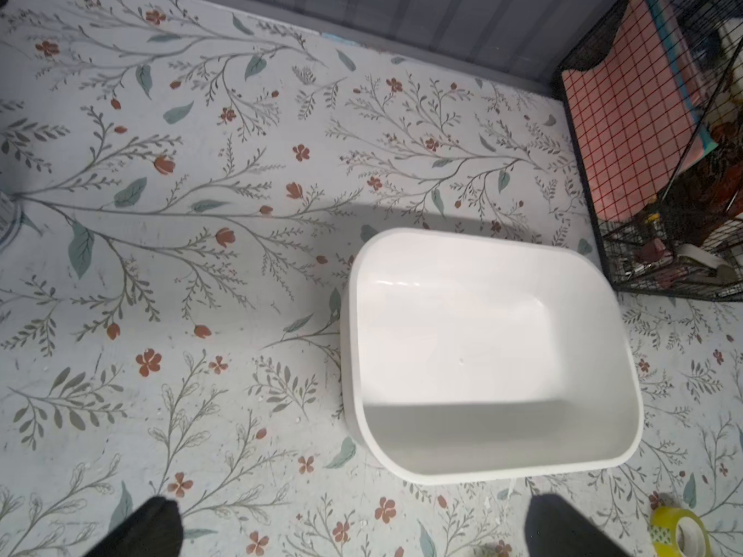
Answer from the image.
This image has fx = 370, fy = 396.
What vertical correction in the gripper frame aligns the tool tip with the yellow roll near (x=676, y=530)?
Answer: Shift 24.8 centimetres down.
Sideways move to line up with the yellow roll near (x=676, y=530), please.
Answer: 31.0 centimetres right, more or less.
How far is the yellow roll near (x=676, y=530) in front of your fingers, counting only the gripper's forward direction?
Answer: 15.8 centimetres.
